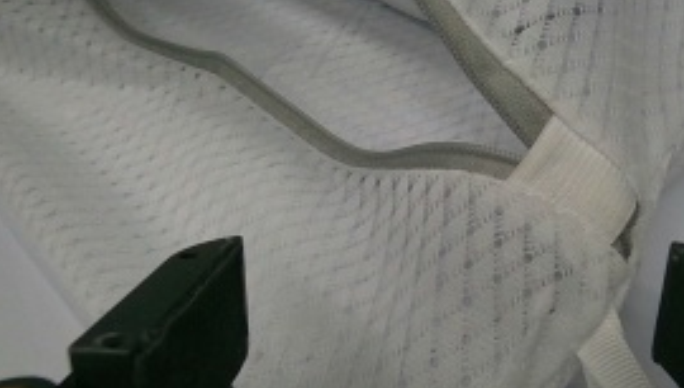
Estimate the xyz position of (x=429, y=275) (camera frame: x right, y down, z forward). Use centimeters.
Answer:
(1.7, 1.6, 10.6)

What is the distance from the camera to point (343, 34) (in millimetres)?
192

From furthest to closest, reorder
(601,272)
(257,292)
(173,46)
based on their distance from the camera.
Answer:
(173,46)
(257,292)
(601,272)

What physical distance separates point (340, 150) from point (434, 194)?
0.151 feet

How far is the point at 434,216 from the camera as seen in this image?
0.11 m

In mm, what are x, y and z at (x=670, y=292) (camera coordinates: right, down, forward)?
(50, 15, 79)

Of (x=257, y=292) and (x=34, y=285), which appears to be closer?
(x=257, y=292)

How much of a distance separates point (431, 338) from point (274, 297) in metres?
0.04

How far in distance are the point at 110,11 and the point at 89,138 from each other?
55 mm

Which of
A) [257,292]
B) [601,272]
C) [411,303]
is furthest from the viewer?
[257,292]

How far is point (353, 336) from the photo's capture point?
0.11 m

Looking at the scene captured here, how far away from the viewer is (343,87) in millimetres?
178

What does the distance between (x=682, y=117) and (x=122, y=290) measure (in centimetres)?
13.0

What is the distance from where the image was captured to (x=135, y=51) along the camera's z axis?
0.654ft

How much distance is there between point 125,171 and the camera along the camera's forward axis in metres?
0.17

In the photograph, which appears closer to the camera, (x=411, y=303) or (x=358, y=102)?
(x=411, y=303)

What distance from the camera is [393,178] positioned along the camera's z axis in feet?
0.43

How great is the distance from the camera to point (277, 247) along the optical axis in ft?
0.45

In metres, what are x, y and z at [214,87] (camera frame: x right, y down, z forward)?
(-0.040, -0.034, 0.184)

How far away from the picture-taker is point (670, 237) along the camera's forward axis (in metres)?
0.13

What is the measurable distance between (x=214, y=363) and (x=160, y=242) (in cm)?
7.5

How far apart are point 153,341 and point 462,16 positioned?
7.8 centimetres

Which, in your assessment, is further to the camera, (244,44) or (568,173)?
(244,44)
